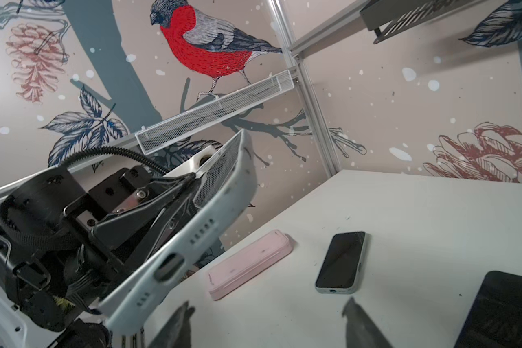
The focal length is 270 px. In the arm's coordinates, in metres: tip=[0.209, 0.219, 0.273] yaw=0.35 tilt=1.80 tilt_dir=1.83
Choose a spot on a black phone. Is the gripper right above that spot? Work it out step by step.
Black phone: pixel (502, 345)
Spot straight below the gripper: (269, 318)
Error right in the image: about 0.172 m
Error up in the image: about 0.168 m, after correcting for the viewing angle (in raw pixels, the point is below the landing spot)
Image right, in the arm's axes = (cos(yaw), sin(yaw)) = (cos(0.35), sin(0.35)) = (0.939, 0.343)
Image up, in the arm's axes = (-sin(yaw), cos(yaw)) = (-0.343, 0.939)
Move = error right * image right + error up * image up = 0.172 * (0.939, 0.343) + 0.168 * (-0.343, 0.939) = (0.104, 0.217) m
Goal = tip + move = (0.209, 0.219) + (0.104, 0.217) = (0.313, 0.436) m
Distance to move = sqrt(0.104^2 + 0.217^2) = 0.241 m
Lined up (within 0.02 m)? 0.241 >= 0.02, so no
